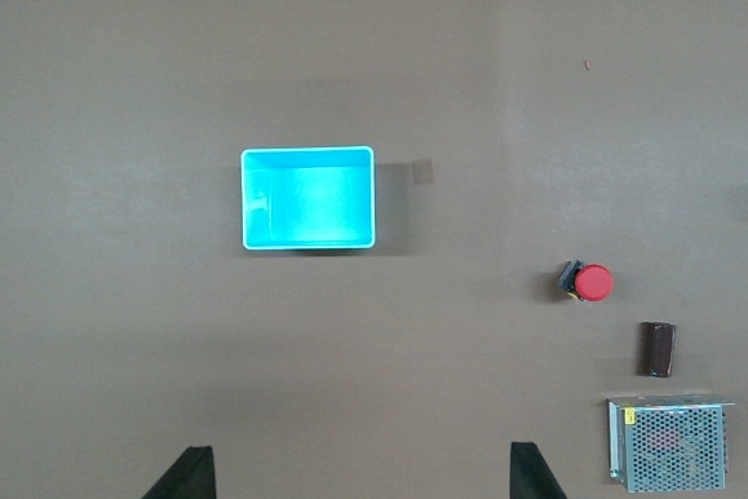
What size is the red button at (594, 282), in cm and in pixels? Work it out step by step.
Real size ≈ 4.0 cm
Edge pixels: (575, 282), (612, 282)
Apparent size = 612 − 575 = 37 px
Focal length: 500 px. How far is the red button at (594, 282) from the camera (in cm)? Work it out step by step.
Depth = focal length × real size ÷ apparent size = 500 × 4.0 ÷ 37 = 54.1 cm
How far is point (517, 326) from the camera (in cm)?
60.4
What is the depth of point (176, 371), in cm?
63.0
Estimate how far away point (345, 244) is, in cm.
56.7
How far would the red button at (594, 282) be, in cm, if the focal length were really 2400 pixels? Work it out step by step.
Depth = focal length × real size ÷ apparent size = 2400 × 4.0 ÷ 37 = 259.5 cm
